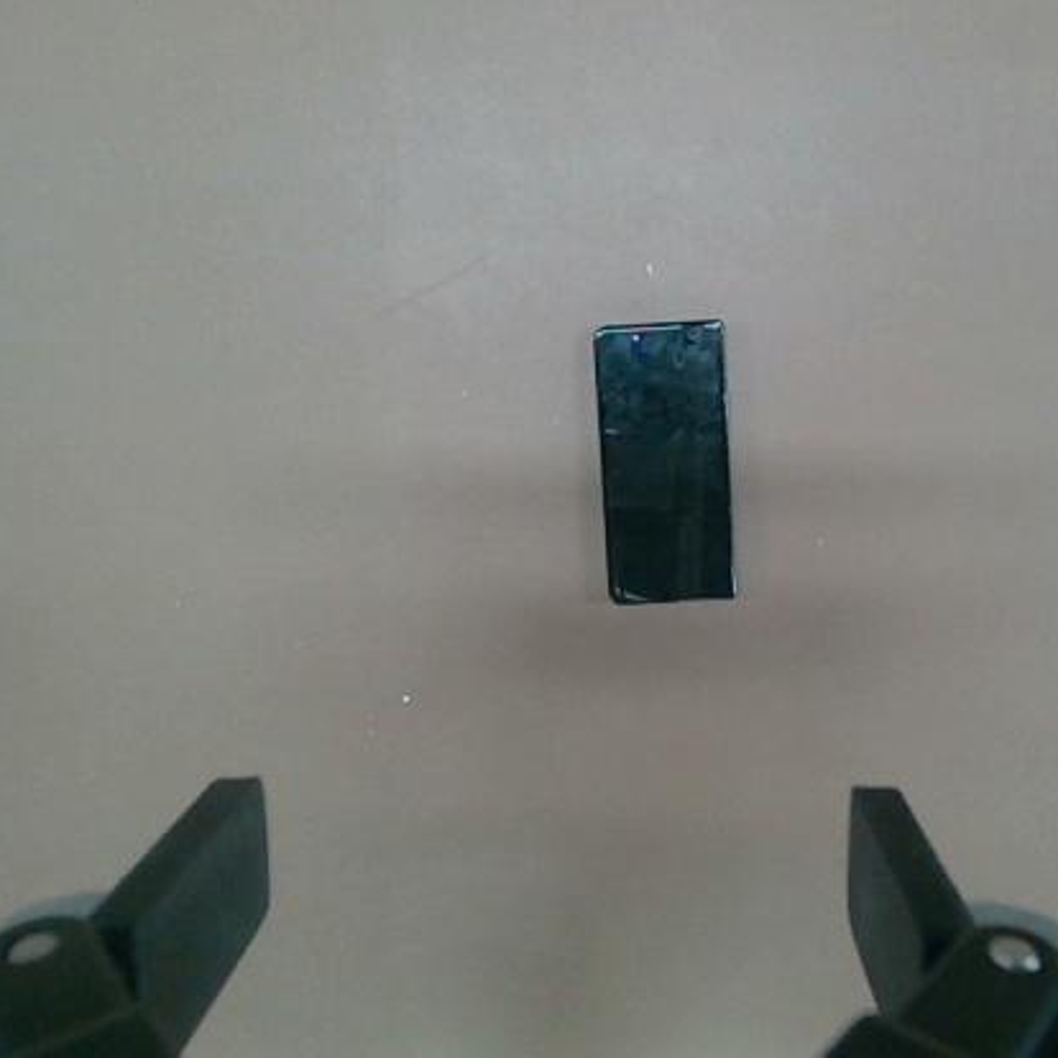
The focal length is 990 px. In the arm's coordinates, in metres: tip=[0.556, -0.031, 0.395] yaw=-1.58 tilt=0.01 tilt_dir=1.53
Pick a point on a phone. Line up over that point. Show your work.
Phone: pixel (663, 382)
Going straight down, the gripper lands at: (610, 474)
Error right in the image ~ 0.031 m
Error up in the image ~ 0.051 m
Image right, in the arm's axes = (cos(yaw), sin(yaw)) = (cos(-1.58), sin(-1.58)) = (-0.009, -1.000)
Image up, in the arm's axes = (-sin(yaw), cos(yaw)) = (1.000, -0.009)
Move = error right * image right + error up * image up = 0.031 * (-0.009, -1.000) + 0.051 * (1.000, -0.009) = (0.051, -0.031) m
Goal = tip + move = (0.556, -0.031) + (0.051, -0.031) = (0.607, -0.062) m
Distance to move = sqrt(0.051**2 + (-0.031)**2) = 0.060 m
Lined up before the move (within 0.02 m)? 0.060 >= 0.02, so no
